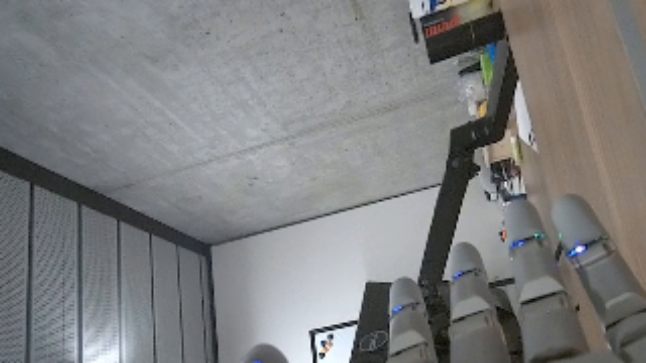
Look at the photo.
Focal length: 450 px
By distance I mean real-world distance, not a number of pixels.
The vector from pixel 148,156 to pixel 340,206 has a length of 0.97 meters.
The vector from pixel 5,236 to pixel 332,279 has a length of 1.34 meters.
The vector from pixel 640,79 to pixel 198,65 has a length of 1.36 meters.
The camera sees pixel 640,79 at a depth of 0.23 meters.
The camera depth at pixel 148,156 is 1.83 meters.
